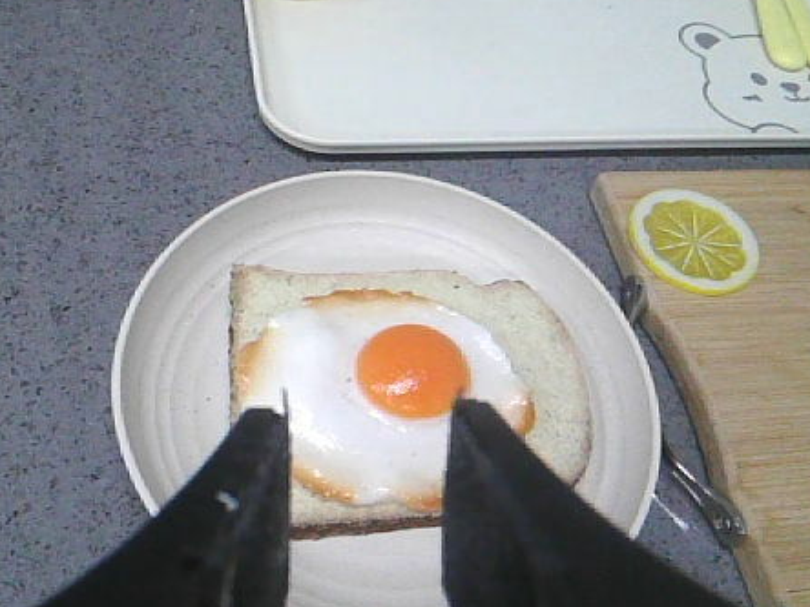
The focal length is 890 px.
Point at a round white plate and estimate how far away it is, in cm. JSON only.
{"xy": [365, 593], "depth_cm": 29.7}
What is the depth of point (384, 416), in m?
0.314
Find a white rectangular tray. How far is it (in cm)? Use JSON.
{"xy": [551, 10], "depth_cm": 53.0}
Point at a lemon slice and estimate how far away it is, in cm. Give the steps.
Pixel: (688, 237)
Opposite edges: (632, 210), (756, 272)
Size in pixels = sqrt((756 - 632)^2 + (272 - 210)^2) = 139 px
Physical size ≈ 5.9 cm
Distance = focal length * physical size / size in pixels = 890 * 5.9 / 139 = 37.8 cm
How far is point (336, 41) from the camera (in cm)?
48.2
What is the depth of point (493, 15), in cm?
51.8
